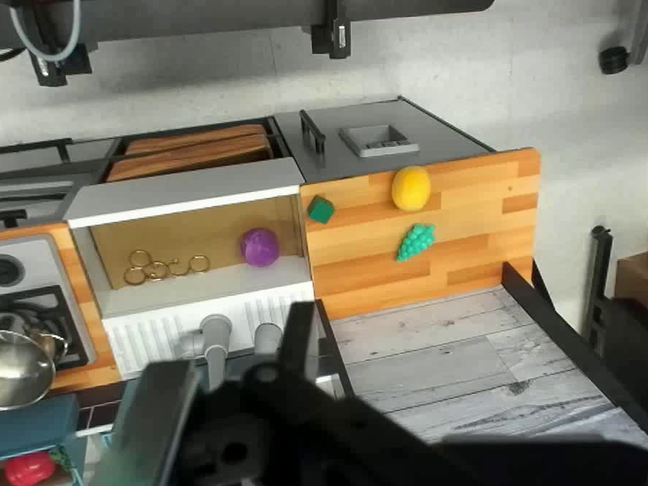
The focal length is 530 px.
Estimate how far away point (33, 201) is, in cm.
85.5
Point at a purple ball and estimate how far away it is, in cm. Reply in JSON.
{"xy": [260, 248], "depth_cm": 87.0}
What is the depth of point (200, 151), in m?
1.022
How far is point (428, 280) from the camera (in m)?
0.880
